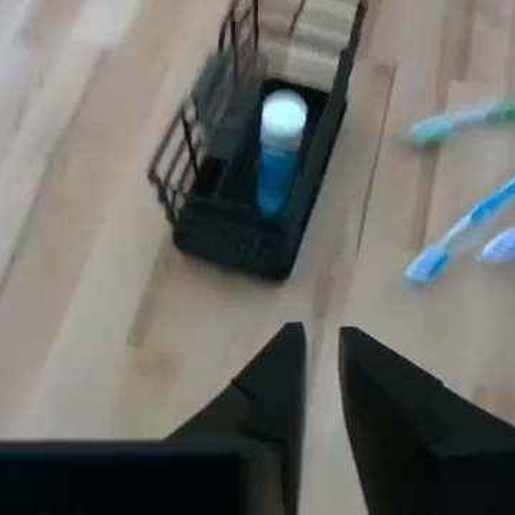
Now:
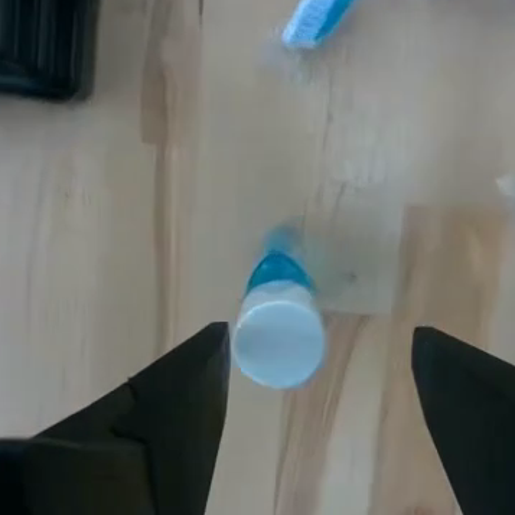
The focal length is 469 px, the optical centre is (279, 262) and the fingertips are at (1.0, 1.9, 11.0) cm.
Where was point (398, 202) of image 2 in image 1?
[468, 381]
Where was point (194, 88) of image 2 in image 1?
[347, 291]
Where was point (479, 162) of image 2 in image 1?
out of view
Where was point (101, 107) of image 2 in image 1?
[290, 291]
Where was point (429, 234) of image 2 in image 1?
[488, 403]
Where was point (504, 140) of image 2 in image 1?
out of view
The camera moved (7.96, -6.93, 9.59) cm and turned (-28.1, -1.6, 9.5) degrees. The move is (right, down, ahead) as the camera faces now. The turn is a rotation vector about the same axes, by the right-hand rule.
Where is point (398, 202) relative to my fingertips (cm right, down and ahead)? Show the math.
Match in image 1: (468, 381)
Lens distortion: small
With the camera's turn undone = (468, 381) rotated by (28.1, 1.6, -9.5) degrees = (484, 112)
Shift in y = 112 − 202 = -90 px
Pixels from centre = 112 − 262 = -150 px
Depth = (focal length × move down − pixels from centre × move ahead) ÷ shift = (469 × (-6.93) − (-150) × 9.59) ÷ (-90) = (-3250.17 − (-1438.5)) ÷ (-90) = -1811.67 ÷ (-90) = 20.1 cm
Right of the camera = (x − centre x) × depth ÷ focal length = (398 − 279) × 20.1 ÷ 469 = 5.1 cm
Down from the camera = (y − centre y) × depth ÷ focal length = (202 − 262) × 20.1 ÷ 469 = -2.6 cm
From the fingertips = (right, down, depth) − fingertips = (5.1, -2.6, 20.1) − (1.0, 1.9, 11.0) = (4.1, -4.5, 9.1) cm
Would the fingertips close on that exact spot? no
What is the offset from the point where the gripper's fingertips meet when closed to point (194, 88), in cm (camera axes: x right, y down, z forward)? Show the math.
Match in image 1: (347, 291)
Lens distortion: small
With the camera's turn undone = (347, 291) rotated by (28.1, 1.6, -9.5) degrees = (352, 33)
Shift in x = 352 − 194 = 158 px
Pixels from centre = 352 − 279 = 73 px
Depth = (focal length × move right − pixels from centre × move ahead) ÷ shift = (469 × 7.96 − 73 × 9.59) ÷ 158 = (3733.24 − 700.07) ÷ 158 = 3033.17 ÷ 158 = 19.2 cm
Right of the camera = (x − centre x) × depth ÷ focal length = (194 − 279) × 19.2 ÷ 469 = -3.5 cm
Down from the camera = (y − centre y) × depth ÷ focal length = (88 − 262) × 19.2 ÷ 469 = -7.1 cm
From the fingertips = (right, down, depth) − fingertips = (-3.5, -7.1, 19.2) − (1.0, 1.9, 11.0) = (-4.5, -9.0, 8.2) cm
Would the fingertips close on that exact spot? no
